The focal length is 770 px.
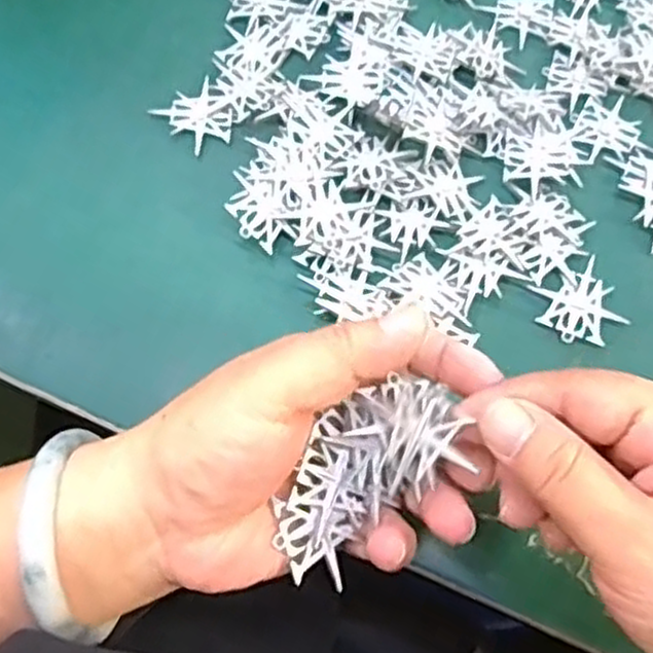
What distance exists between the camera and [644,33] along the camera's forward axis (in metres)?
0.367

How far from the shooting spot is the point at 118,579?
245 mm

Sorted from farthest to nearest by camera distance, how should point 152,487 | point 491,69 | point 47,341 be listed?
point 491,69, point 47,341, point 152,487

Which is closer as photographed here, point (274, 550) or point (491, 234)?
point (274, 550)

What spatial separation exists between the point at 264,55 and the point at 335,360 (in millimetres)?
200

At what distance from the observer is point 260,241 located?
1.079ft

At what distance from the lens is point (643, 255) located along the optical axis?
335 mm

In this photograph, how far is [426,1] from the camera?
0.379 m

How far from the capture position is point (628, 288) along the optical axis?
32.9 centimetres

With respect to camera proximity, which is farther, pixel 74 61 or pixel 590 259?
pixel 74 61

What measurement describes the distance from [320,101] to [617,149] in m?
0.140

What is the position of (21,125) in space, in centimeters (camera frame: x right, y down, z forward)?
(-14.3, -9.4, 35.4)

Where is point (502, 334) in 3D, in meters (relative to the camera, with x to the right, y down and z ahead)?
(0.074, 0.003, 0.322)

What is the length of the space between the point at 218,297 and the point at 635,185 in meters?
0.193

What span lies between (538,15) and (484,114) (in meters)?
0.074

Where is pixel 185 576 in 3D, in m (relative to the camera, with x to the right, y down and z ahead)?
(-0.043, 0.076, 0.244)

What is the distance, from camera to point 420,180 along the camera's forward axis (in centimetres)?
33.8

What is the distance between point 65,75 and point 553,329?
0.841 ft

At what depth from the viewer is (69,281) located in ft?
1.077

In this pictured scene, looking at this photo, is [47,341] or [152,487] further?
[47,341]

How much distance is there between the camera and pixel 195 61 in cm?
36.5

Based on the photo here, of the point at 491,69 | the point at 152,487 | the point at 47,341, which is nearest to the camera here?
the point at 152,487
